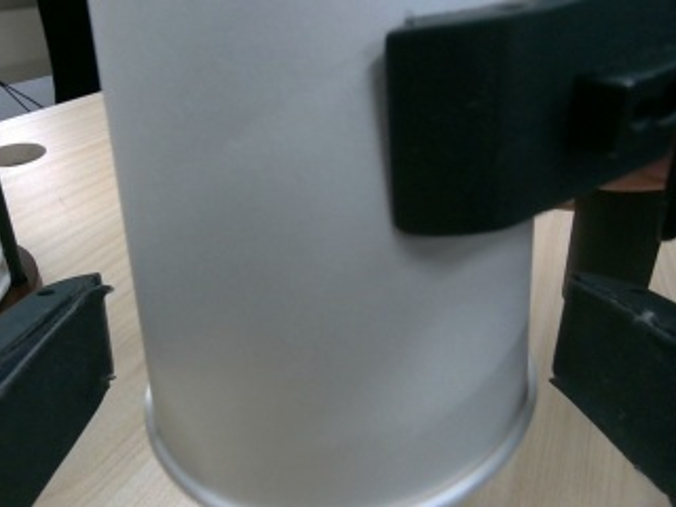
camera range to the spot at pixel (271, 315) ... 5.4 cm
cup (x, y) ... (313, 263)
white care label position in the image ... White care label not found
